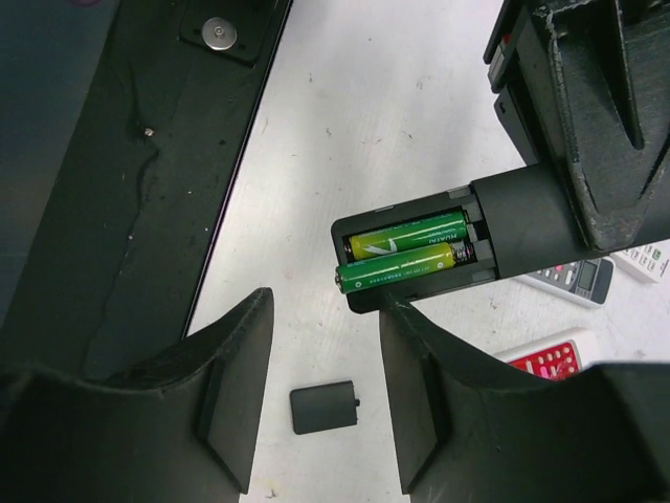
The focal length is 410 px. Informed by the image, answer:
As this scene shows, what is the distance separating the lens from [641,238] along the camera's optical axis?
14.1cm

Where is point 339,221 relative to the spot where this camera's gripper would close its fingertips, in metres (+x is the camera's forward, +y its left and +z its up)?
(0.011, -0.006, 0.030)

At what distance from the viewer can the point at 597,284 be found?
1.316ft

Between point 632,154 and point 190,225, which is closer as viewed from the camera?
point 632,154

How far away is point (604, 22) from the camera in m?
0.132

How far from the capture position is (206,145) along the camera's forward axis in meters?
0.358

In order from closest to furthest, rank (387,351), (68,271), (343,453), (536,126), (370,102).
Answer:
(387,351), (536,126), (68,271), (343,453), (370,102)

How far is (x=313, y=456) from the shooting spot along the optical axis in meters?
0.357

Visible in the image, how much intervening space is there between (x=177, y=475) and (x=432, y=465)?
0.151 ft

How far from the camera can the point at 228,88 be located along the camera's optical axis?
364mm

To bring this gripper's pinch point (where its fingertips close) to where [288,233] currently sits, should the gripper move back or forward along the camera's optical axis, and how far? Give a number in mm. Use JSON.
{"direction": "forward", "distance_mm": 217}

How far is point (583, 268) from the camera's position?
1.310 feet

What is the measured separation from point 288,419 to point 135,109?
29.5cm

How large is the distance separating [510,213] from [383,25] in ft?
1.059

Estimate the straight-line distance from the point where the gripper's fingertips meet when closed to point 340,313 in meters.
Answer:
0.224

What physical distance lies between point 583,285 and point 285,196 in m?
0.299

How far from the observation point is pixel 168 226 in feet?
1.140

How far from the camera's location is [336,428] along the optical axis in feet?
1.173

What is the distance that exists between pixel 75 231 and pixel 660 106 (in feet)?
1.233

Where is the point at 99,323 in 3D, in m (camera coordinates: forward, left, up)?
(0.332, 0.189, -0.059)

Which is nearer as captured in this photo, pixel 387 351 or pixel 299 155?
pixel 387 351

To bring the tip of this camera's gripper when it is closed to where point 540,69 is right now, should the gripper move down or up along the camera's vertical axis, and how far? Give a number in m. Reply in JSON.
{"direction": "up", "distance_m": 0.079}

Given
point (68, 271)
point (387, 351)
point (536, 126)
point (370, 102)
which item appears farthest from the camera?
point (370, 102)

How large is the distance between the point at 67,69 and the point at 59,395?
39.4 centimetres

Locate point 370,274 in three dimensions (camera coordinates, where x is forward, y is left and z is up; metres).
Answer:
(0.150, -0.013, -0.009)

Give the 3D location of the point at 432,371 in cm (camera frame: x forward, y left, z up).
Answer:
(8.0, -2.0, -2.4)

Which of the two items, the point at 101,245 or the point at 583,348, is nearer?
the point at 101,245
